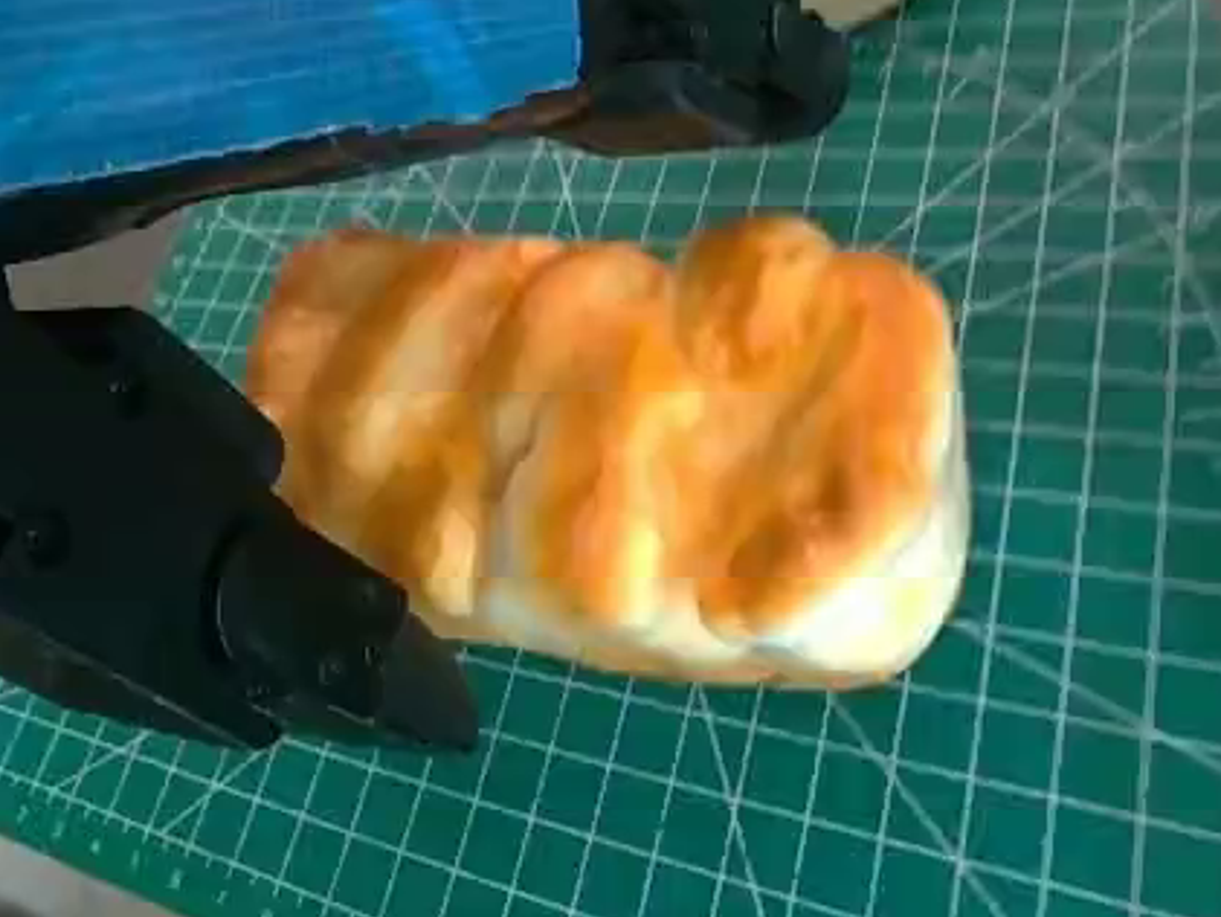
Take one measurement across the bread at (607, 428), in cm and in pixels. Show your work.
True size ~ 5.5 cm
Opposite edges: (607, 245), (607, 665)
Size in pixels = 665 - 245 = 420 px
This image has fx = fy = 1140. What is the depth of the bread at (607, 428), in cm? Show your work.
Depth = focal length * true size / size in pixels = 1140 * 5.5 / 420 = 14.9 cm
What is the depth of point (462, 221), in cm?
22.5
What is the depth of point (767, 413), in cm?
13.6
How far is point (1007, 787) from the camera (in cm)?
14.0
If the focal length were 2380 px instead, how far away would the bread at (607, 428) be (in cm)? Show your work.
Depth = focal length * true size / size in pixels = 2380 * 5.5 / 420 = 31.2 cm
